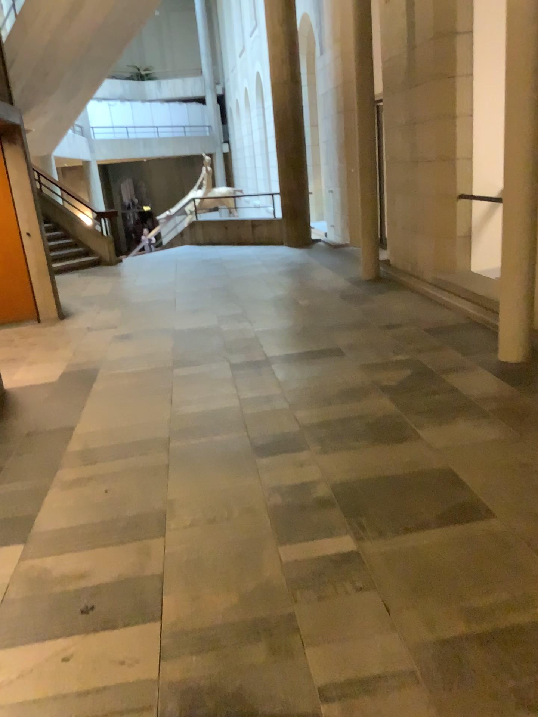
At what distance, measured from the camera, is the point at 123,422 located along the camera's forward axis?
3744mm

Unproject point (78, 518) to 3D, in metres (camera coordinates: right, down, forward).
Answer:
(-0.86, 0.76, 2.72)

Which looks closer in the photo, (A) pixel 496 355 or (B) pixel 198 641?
(B) pixel 198 641

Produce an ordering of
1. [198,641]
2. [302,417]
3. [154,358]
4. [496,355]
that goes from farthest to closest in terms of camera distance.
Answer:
1. [154,358]
2. [496,355]
3. [302,417]
4. [198,641]

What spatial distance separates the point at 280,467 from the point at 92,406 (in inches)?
65.4

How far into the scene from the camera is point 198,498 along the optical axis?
9.16ft

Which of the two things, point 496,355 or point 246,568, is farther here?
point 496,355

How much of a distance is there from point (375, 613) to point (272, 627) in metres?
0.35

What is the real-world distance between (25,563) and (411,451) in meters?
1.86

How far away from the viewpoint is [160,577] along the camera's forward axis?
227 cm

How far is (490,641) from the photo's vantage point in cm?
184

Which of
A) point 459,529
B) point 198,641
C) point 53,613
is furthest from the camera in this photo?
point 459,529

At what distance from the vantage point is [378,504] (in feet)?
8.55

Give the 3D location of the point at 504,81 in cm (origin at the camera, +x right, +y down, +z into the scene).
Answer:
(149, -170, 377)

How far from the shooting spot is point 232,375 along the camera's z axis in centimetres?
434

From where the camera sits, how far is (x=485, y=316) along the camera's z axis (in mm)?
4715

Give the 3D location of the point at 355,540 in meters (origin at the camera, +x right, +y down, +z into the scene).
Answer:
(0.35, 0.75, 2.38)

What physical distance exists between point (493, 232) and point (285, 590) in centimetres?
318

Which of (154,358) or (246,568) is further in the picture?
(154,358)

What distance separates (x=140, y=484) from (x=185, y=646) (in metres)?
1.14

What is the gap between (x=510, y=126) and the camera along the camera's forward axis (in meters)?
3.70

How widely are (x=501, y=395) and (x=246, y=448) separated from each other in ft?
5.20

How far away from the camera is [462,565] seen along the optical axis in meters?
2.18
